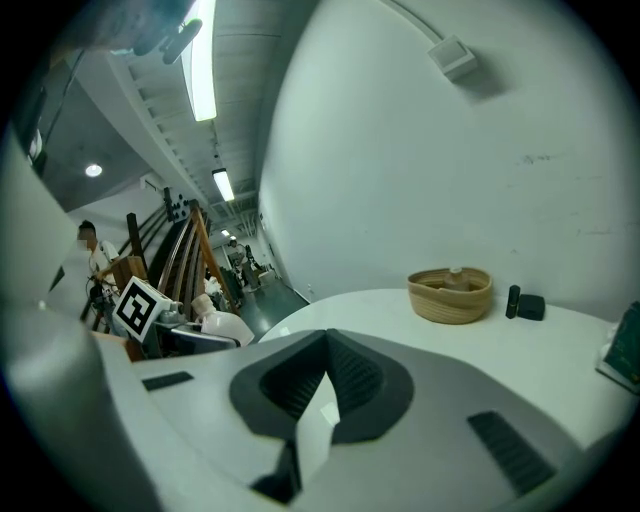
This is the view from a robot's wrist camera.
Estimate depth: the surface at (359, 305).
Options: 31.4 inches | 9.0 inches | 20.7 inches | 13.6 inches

20.7 inches

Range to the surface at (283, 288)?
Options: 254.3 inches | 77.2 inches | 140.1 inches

140.1 inches

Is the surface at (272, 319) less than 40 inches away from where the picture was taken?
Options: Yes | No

No

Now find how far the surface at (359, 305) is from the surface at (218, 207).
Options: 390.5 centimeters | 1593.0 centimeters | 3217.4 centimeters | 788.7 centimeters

390.5 centimeters

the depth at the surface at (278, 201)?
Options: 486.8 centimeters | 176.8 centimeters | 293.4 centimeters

176.8 centimeters

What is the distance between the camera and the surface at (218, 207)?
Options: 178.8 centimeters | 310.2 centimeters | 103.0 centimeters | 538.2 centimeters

310.2 centimeters

